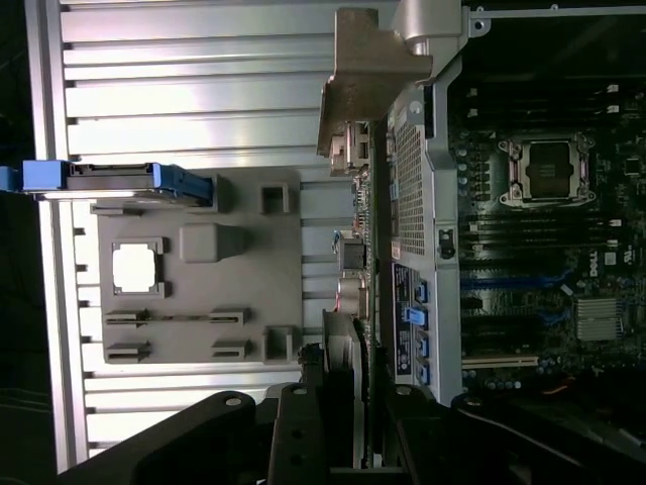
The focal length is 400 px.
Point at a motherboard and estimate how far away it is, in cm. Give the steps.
Position in the image: (548, 154)
Endpoints: (547, 83), (547, 377)
Span in the image = 377 - 83 = 294 px
Actual span ≈ 30.7 cm
Depth = focal length × actual span / span in the image = 400 × 30.7 / 294 = 41.8 cm
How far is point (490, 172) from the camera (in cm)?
41.1
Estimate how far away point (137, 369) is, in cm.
44.1
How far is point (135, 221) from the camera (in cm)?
42.4
